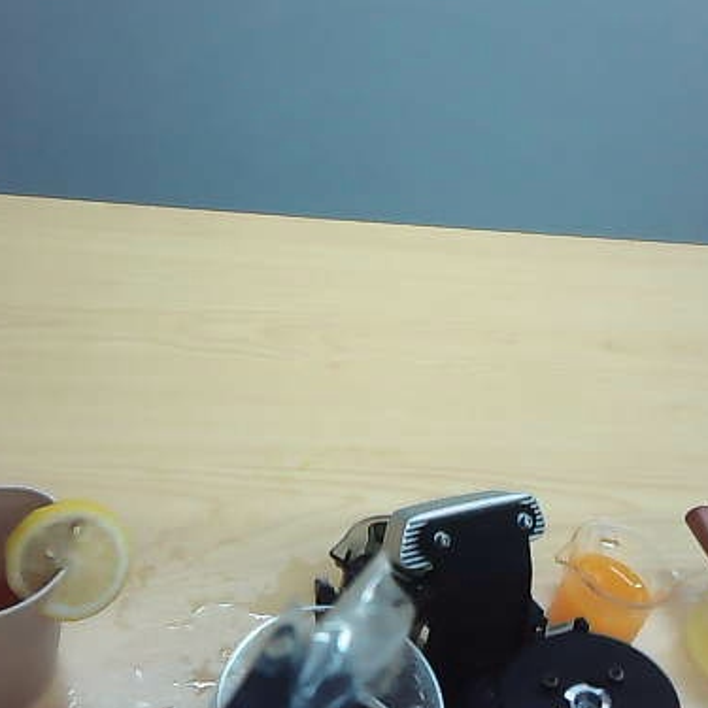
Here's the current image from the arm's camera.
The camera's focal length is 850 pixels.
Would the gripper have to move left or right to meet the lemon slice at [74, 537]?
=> Left
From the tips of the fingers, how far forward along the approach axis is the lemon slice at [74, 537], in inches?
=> 8.7 in
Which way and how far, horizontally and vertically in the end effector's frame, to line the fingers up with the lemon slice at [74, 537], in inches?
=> Left: 5.1 in; down: 7.5 in
